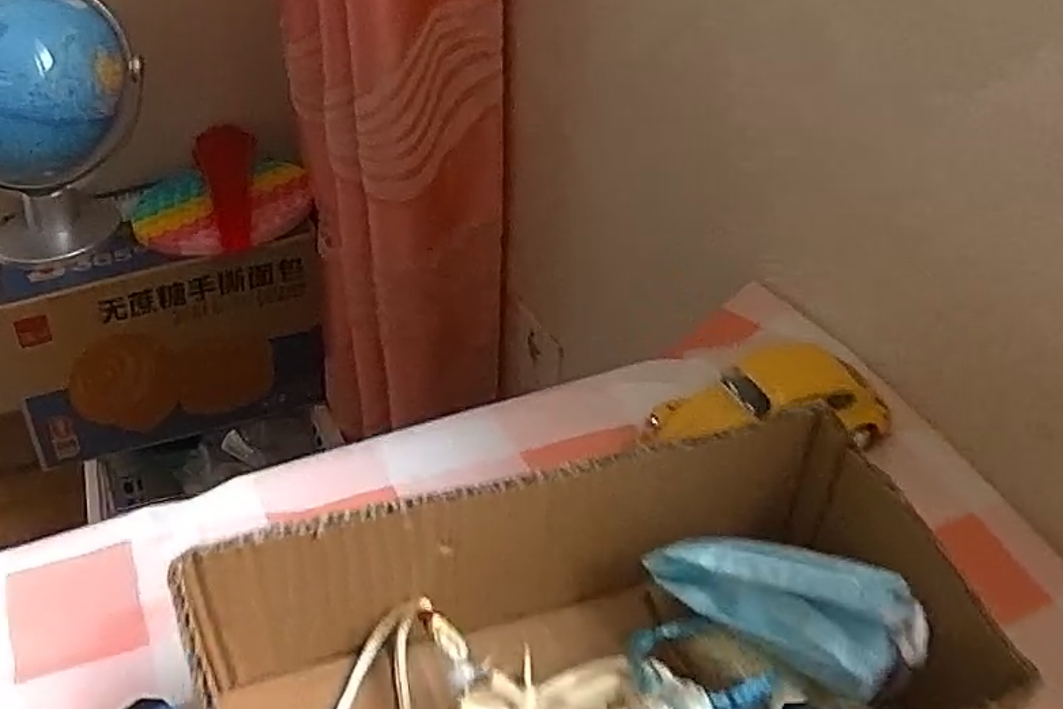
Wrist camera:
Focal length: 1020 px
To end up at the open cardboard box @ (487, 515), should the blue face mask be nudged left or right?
Left.
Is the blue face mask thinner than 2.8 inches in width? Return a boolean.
True
